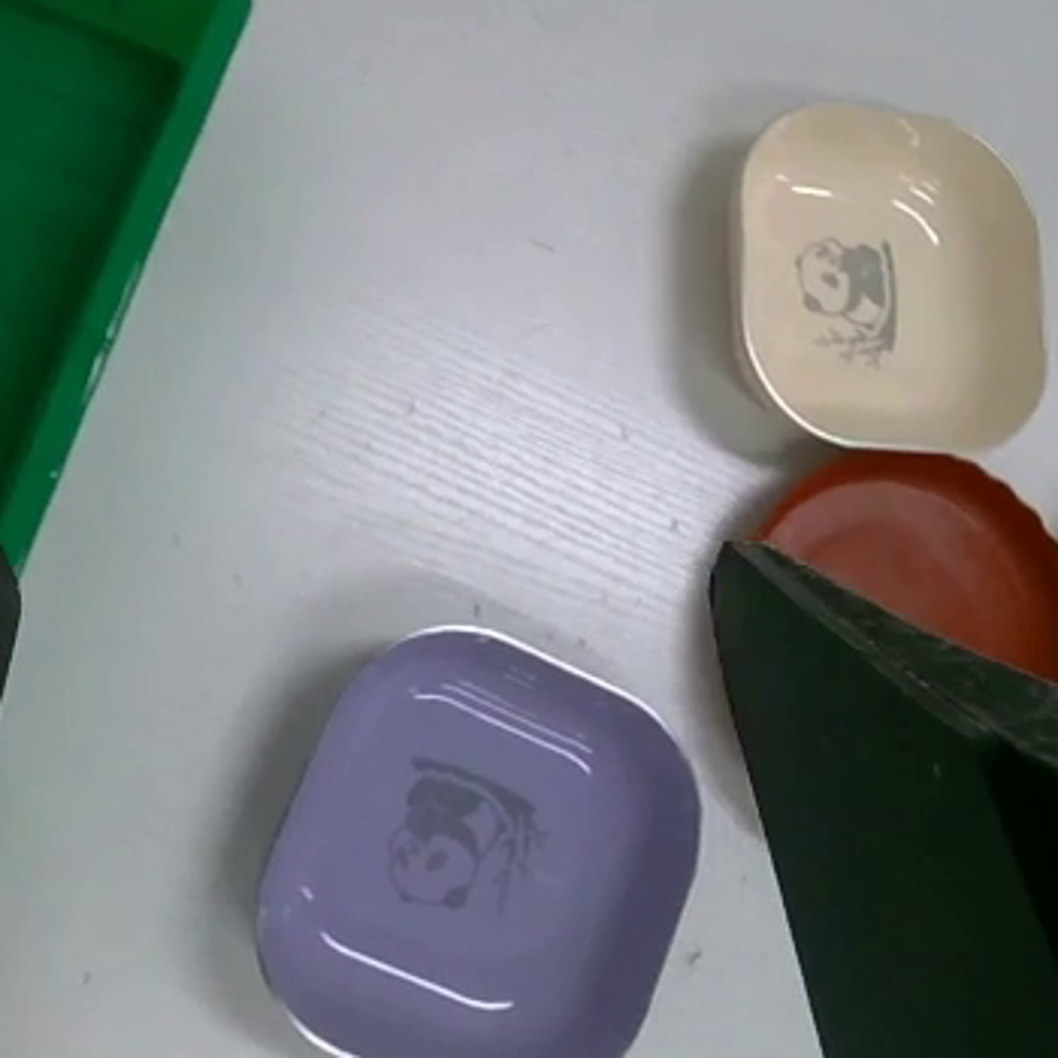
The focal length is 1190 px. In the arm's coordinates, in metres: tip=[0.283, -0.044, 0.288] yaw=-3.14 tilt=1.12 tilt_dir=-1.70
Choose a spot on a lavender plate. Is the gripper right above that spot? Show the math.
Lavender plate: pixel (479, 860)
Spot straight below the gripper: (182, 647)
Error right in the picture ~ 0.108 m
Error up in the picture ~ -0.075 m
Picture right, in the arm's axes = (cos(yaw), sin(yaw)) = (cos(-3.14), sin(-3.14)) = (-1.000, -0.002)
Picture up, in the arm's axes = (-sin(yaw), cos(yaw)) = (0.002, -1.000)
Move = error right * picture right + error up * picture up = 0.108 * (-1.000, -0.002) + (-0.075) * (0.002, -1.000) = (-0.108, 0.075) m
Target = tip + move = (0.283, -0.044) + (-0.108, 0.075) = (0.175, 0.031) m
Length of the move = sqrt((-0.108)**2 + 0.075**2) = 0.131 m
Lined up (within 0.02 m)? 0.131 >= 0.02, so no
